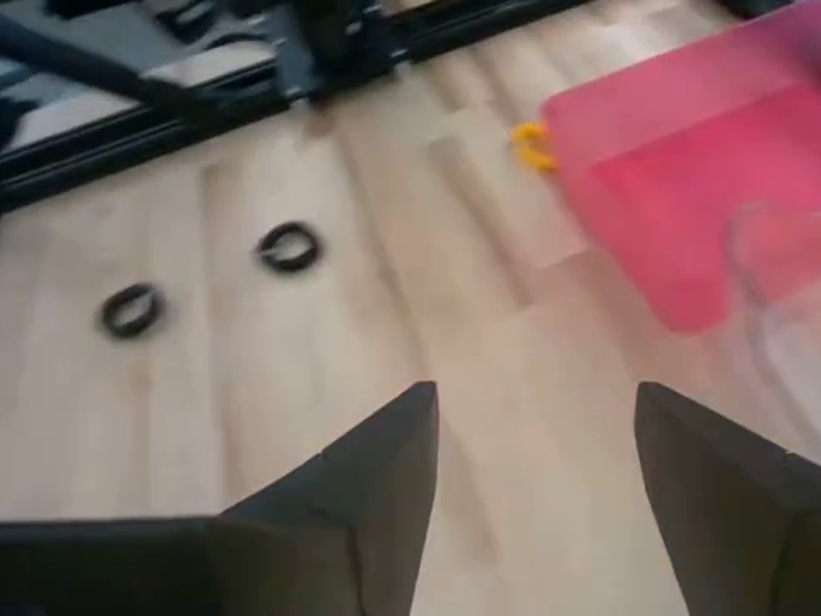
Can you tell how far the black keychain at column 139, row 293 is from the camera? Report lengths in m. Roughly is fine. 0.42 m from the camera.
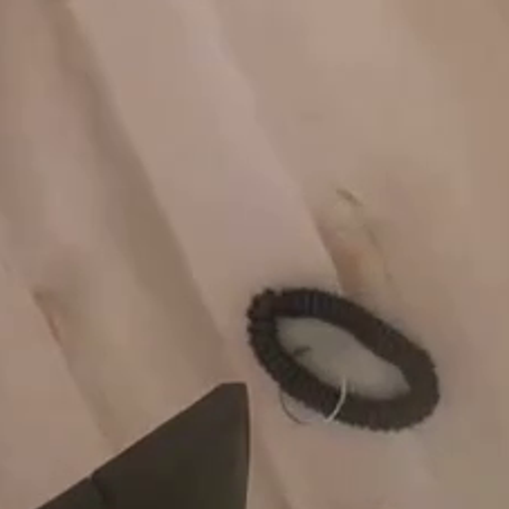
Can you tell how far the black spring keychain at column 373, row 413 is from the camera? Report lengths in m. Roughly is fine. 0.24 m from the camera.
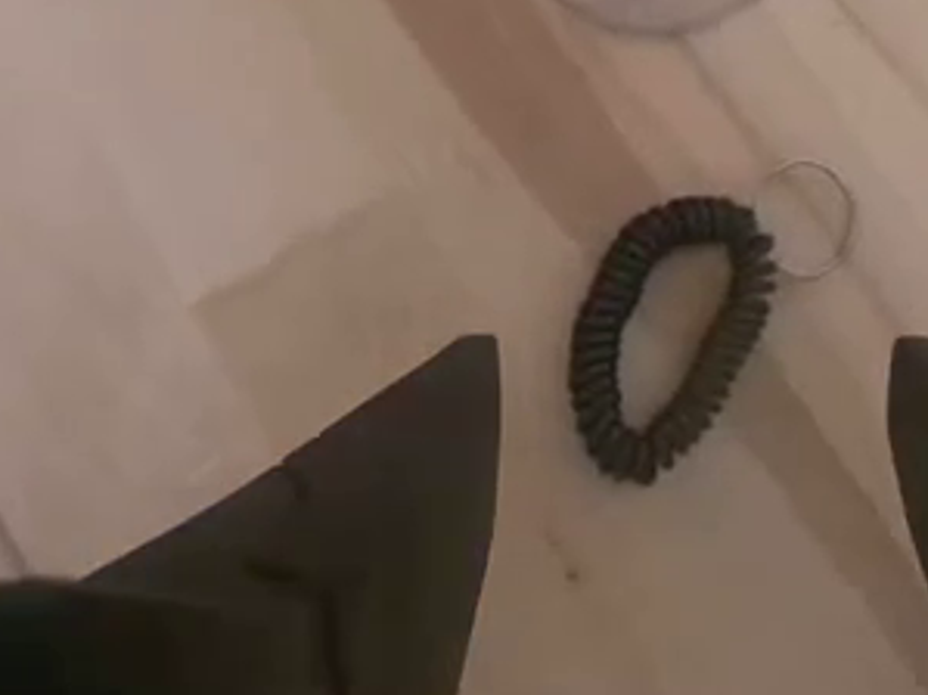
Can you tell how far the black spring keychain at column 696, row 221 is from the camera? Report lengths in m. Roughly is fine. 0.21 m from the camera.
